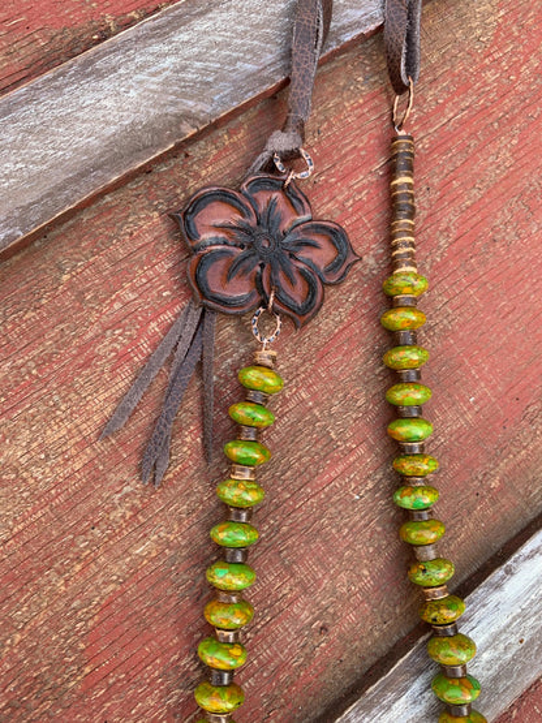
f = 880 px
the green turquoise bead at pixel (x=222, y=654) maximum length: 1.3 centimeters
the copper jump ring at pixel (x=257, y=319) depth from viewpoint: 26.1 centimeters
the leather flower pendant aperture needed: 5.3 centimeters
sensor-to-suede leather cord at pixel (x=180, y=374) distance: 25.3 centimeters
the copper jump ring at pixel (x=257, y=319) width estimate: 0.9 centimeters
